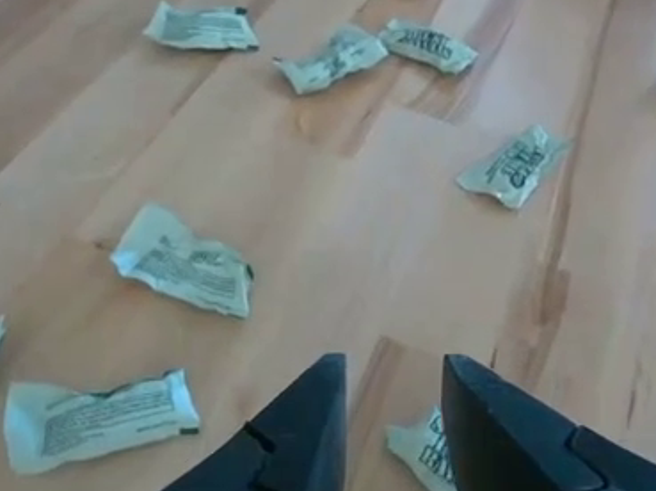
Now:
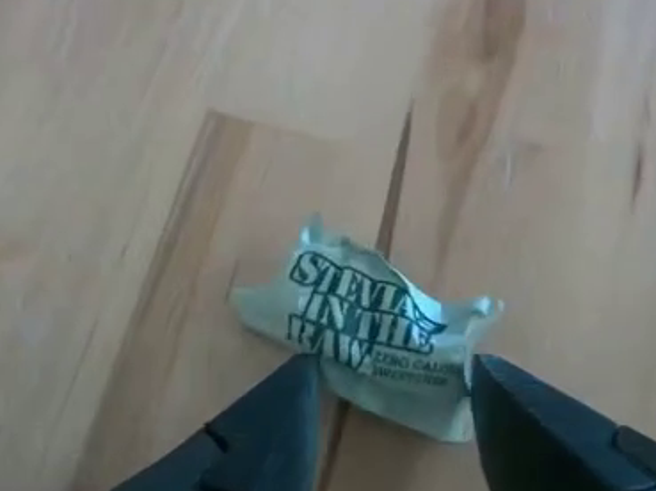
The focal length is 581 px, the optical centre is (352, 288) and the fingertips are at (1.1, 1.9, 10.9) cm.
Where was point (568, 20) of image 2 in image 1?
[593, 306]
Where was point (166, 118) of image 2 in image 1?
[357, 337]
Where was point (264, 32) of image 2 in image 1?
[413, 293]
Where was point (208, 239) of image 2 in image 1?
[378, 408]
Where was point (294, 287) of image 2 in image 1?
[431, 433]
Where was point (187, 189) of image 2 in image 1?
[368, 378]
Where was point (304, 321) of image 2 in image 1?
[433, 450]
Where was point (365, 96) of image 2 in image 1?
[469, 337]
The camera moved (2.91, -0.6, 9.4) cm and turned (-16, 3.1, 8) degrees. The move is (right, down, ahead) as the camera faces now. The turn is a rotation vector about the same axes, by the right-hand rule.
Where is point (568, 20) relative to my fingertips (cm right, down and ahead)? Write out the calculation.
In image 1: (593, 306)
Lens distortion: small
Without the rotation = (593, 306) rotated by (16, -3.1, -8) degrees = (554, 110)
Disparity in y = 110 - 20 = 90 px
Pixels from centre = 110 - 288 = -178 px
Depth = (focal length · move down - pixels from centre · move ahead) / disparity = (581 · (-0.6) - (-178) · 9.4) / 90 = (-348.6 - (-1673.2)) / 90 = 1324.6 / 90 = 14.7 cm
Right of the camera = (x - centre x) · depth / focal length = (568 - 352) · 14.7 / 581 = 5.5 cm
Down from the camera = (y - centre y) · depth / focal length = (20 - 288) · 14.7 / 581 = -6.8 cm
Offset = (right, down, depth) - fingertips = (5.5, -6.8, 14.7) - (1.1, 1.9, 10.9) = (4.4, -8.7, 3.8) cm
Between the fingers? no
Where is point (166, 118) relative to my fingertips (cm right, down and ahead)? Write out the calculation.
In image 1: (357, 337)
Lens distortion: small
Without the rotation = (357, 337) rotated by (16, -3.1, -8) degrees = (321, 175)
Disparity in x = 321 - 166 = 155 px
Pixels from centre = 321 - 352 = -31 px
Depth = (focal length · move right - pixels from centre · move ahead) / disparity = (581 · 2.91 - (-31) · 9.4) / 155 = (1690.71 - (-291.4)) / 155 = 1982.11 / 155 = 12.8 cm
Right of the camera = (x - centre x) · depth / focal length = (166 - 352) · 12.8 / 581 = -4.1 cm
Down from the camera = (y - centre y) · depth / focal length = (118 - 288) · 12.8 / 581 = -3.7 cm
Offset = (right, down, depth) - fingertips = (-4.1, -3.7, 12.8) - (1.1, 1.9, 10.9) = (-5.2, -5.6, 1.9) cm
Between the fingers? no
